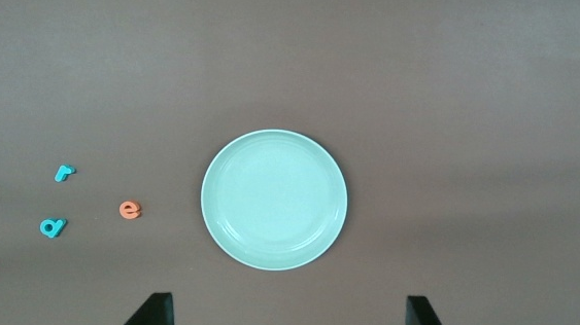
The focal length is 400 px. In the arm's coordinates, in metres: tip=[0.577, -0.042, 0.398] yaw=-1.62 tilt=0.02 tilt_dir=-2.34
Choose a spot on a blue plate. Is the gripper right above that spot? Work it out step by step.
Blue plate: at (274, 189)
Spot straight below the gripper: (305, 167)
Error right in the picture: about -0.045 m
Error up in the picture: about -0.031 m
Picture right, in the arm's axes = (cos(yaw), sin(yaw)) = (cos(-1.62), sin(-1.62)) = (-0.049, -0.999)
Picture up, in the arm's axes = (-sin(yaw), cos(yaw)) = (0.999, -0.049)
Move = error right * picture right + error up * picture up = -0.045 * (-0.049, -0.999) + (-0.031) * (0.999, -0.049) = (-0.029, 0.046) m
New position = tip + move = (0.577, -0.042) + (-0.029, 0.046) = (0.548, 0.004) m
Length of the move = sqrt((-0.029)^2 + 0.046^2) = 0.054 m
Lined up (within 0.02 m)? 0.054 >= 0.02, so no
